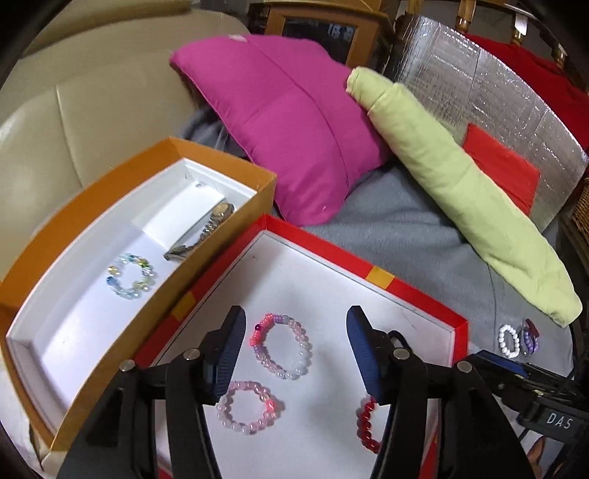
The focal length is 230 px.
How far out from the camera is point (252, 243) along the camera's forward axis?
240 millimetres

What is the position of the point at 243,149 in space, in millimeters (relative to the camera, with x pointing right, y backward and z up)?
(-71, -285, 143)

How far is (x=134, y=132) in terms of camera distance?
243mm

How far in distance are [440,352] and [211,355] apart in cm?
23.4

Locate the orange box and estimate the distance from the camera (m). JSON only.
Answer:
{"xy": [220, 170], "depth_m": 0.262}

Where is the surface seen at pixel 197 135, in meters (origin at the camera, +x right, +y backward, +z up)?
(-0.166, -0.325, 0.202)

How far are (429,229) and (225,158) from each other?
0.33 metres

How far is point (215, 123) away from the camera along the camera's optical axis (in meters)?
0.33

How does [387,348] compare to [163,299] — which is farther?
[163,299]

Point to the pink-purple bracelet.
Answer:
[281, 346]

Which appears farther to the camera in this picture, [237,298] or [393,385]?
[237,298]

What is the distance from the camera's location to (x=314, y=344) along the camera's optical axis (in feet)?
0.60

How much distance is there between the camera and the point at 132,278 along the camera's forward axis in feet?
0.61

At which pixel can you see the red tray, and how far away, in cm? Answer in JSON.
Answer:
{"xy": [412, 294], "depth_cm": 20.8}

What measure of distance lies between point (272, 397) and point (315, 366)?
0.146ft

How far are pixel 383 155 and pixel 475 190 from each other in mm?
182

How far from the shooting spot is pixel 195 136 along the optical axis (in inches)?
12.77

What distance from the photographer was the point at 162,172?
237 millimetres

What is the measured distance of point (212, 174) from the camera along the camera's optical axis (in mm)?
258

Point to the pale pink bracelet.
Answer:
(250, 407)

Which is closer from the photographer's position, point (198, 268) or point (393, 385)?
point (393, 385)
